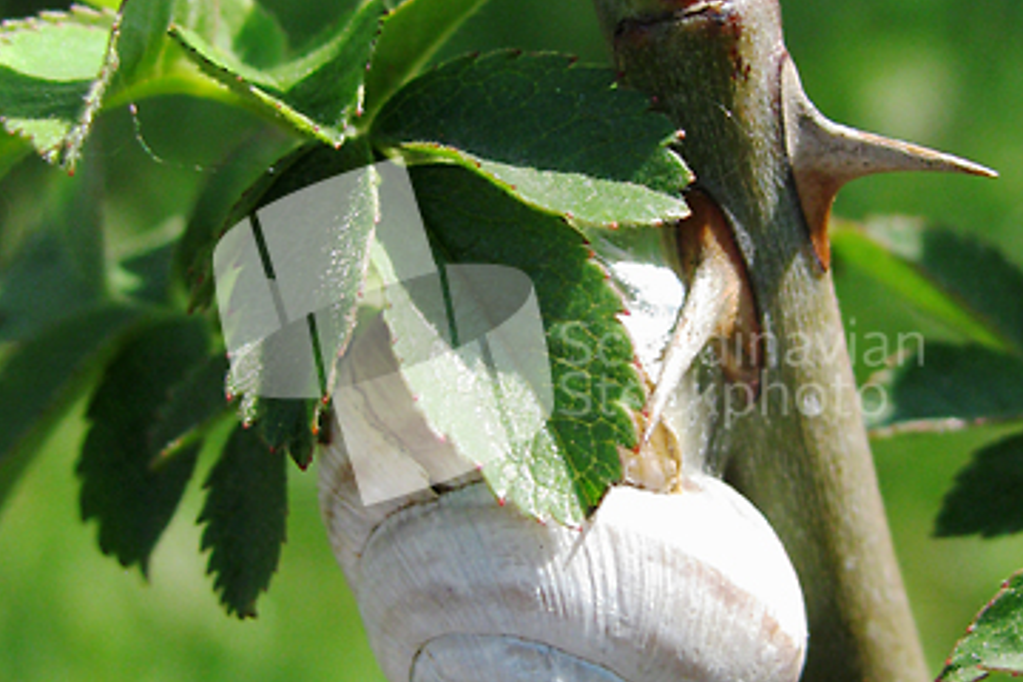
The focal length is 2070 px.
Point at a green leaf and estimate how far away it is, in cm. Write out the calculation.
Location: (569, 342)
Edge pixels: (467, 171), (586, 510)
Apparent size = √((586 − 467)² + (510 − 171)²) = 359 px
Actual size ≈ 1.4 cm
Distance from the camera = focal length × actual size ÷ apparent size = 2070 × 1.4 ÷ 359 = 8.1 cm
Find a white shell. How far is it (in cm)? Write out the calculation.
Location: (572, 623)
Edge pixels: (356, 595), (799, 652)
Apparent size = √((799 − 356)² + (652 − 595)²) = 447 px
Actual size ≈ 2.0 cm
Distance from the camera = focal length × actual size ÷ apparent size = 2070 × 2.0 ÷ 447 = 9.3 cm
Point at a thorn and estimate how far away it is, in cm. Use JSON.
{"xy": [845, 160], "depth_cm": 8.5}
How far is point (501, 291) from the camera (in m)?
0.085
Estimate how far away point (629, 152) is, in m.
0.083
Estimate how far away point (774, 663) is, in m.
0.090
